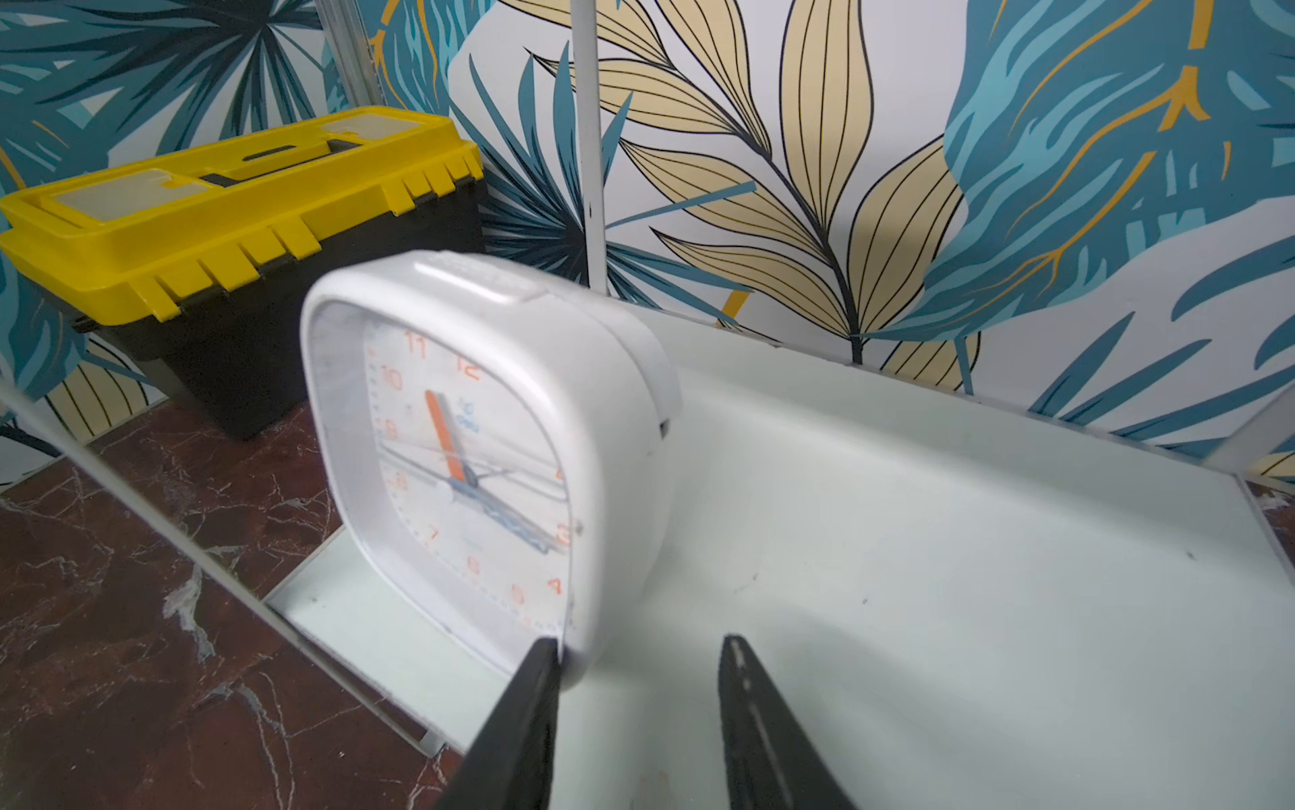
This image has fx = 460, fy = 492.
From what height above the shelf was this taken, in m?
0.139 m
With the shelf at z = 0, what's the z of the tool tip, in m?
0.036 m
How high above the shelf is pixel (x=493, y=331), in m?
0.091 m
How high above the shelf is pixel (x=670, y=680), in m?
0.000 m
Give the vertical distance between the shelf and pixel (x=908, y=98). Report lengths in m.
0.028 m
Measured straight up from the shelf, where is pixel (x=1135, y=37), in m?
0.072 m
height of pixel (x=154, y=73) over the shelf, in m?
0.044 m
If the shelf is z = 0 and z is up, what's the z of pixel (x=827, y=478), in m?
0.000 m
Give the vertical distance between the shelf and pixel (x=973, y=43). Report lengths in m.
0.065 m
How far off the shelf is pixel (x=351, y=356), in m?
0.066 m
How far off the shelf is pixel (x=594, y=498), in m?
0.072 m
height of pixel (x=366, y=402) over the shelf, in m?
0.053 m
